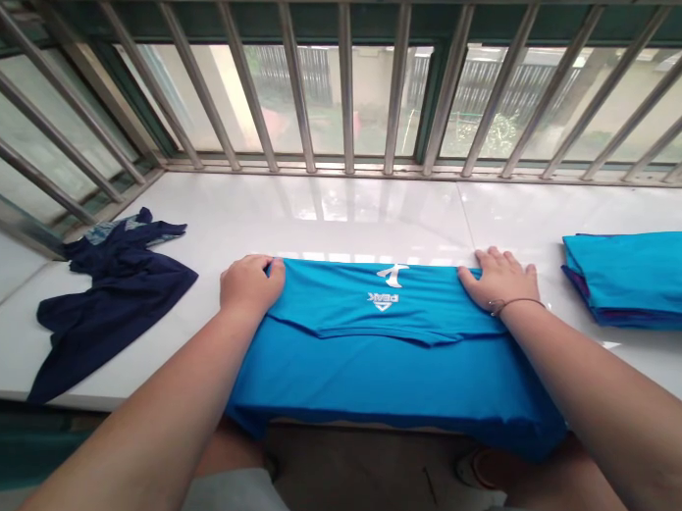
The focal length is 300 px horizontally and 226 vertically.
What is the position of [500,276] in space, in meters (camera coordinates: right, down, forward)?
(0.261, 0.045, 0.478)

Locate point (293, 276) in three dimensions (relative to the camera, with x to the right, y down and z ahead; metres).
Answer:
(-0.080, 0.050, 0.539)

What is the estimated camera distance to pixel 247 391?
415mm

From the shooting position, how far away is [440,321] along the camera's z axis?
0.465 m

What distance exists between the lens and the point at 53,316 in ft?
1.650

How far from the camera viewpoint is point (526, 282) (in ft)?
1.554

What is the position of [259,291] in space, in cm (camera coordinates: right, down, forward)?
(-12.0, 7.2, 47.0)

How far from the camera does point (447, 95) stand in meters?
0.596

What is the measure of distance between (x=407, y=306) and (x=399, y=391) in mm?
163

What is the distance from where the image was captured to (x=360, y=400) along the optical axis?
0.398 meters

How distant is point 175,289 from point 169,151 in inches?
23.66

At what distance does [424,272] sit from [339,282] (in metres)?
0.157

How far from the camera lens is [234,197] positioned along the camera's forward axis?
87.6 centimetres

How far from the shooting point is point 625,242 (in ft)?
1.685

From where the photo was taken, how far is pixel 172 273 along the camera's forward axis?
53.3cm

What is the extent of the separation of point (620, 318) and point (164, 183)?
1055 millimetres

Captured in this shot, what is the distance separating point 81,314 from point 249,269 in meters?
0.277
